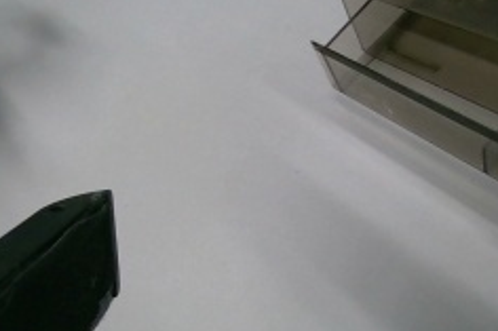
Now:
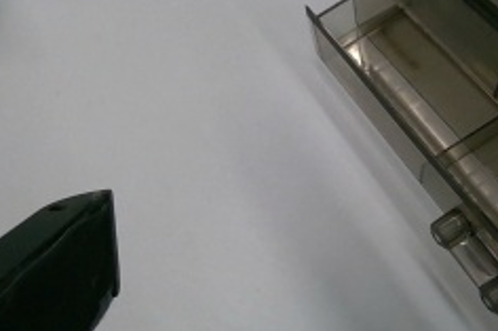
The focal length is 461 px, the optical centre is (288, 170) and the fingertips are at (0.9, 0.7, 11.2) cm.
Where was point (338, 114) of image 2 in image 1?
[375, 136]
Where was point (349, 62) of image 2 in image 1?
[370, 80]
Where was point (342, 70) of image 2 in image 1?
[369, 88]
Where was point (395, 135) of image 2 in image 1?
[443, 131]
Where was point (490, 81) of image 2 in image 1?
out of view
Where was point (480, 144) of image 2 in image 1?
out of view
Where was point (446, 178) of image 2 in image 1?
out of view
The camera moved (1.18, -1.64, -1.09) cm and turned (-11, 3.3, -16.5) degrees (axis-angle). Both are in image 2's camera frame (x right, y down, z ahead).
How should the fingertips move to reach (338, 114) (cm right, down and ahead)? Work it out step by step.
Match in image 1: (375, 136)
Lens distortion: small
Without the rotation = (375, 136) rotated by (11, -3.3, 16.5) degrees = (369, 70)
Disparity in y = 70 - 114 = -44 px
Pixels from centre = 70 - 170 = -100 px
Depth = (focal length * move down - pixels from centre * move ahead) / disparity = (461 * (-1.64) - (-100) * (-1.09)) / (-44) = (-756.04 - 109) / (-44) = -865.04 / (-44) = 19.7 cm
Right of the camera = (x - centre x) * depth / focal length = (338 - 288) * 19.7 / 461 = 2.1 cm
Down from the camera = (y - centre y) * depth / focal length = (114 - 170) * 19.7 / 461 = -2.4 cm
From the fingertips = (right, down, depth) - fingertips = (2.1, -2.4, 19.7) - (0.9, 0.7, 11.2) = (1.2, -3.1, 8.5) cm
Is that point where the fingertips would close? no
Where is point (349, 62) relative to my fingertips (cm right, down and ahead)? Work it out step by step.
Match in image 1: (370, 80)
Lens distortion: small
Without the rotation = (370, 80) rotated by (11, -3.3, 16.5) degrees = (383, 11)
Disparity in y = 11 - 62 = -51 px
Pixels from centre = 11 - 170 = -159 px
Depth = (focal length * move down - pixels from centre * move ahead) / disparity = (461 * (-1.64) - (-159) * (-1.09)) / (-51) = (-756.04 - 173.31) / (-51) = -929.35 / (-51) = 18.2 cm
Right of the camera = (x - centre x) * depth / focal length = (349 - 288) * 18.2 / 461 = 2.4 cm
Down from the camera = (y - centre y) * depth / focal length = (62 - 170) * 18.2 / 461 = -4.3 cm
From the fingertips = (right, down, depth) - fingertips = (2.4, -4.3, 18.2) - (0.9, 0.7, 11.2) = (1.5, -5.0, 7.0) cm
Is that point where the fingertips would close? no
